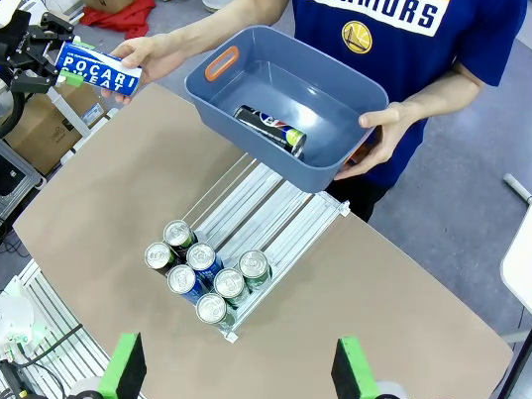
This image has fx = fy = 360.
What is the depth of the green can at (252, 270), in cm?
60.4
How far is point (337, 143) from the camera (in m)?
0.550
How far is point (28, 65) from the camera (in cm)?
39.3
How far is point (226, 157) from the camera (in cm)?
84.6
